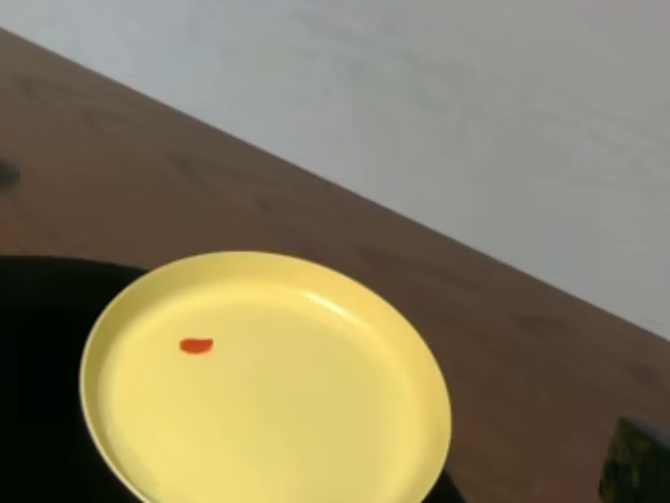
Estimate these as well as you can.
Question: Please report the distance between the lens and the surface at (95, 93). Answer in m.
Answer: Maybe 0.638m.

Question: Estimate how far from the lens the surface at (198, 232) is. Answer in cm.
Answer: That's 48.0cm.

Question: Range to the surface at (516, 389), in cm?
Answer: Close to 44.8cm.

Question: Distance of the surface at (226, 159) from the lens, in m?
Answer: The camera is 0.601m from the surface at (226, 159).

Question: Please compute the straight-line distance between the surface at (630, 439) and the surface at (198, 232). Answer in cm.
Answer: I'd say 41.2cm.

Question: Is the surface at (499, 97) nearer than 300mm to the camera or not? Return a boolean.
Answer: False

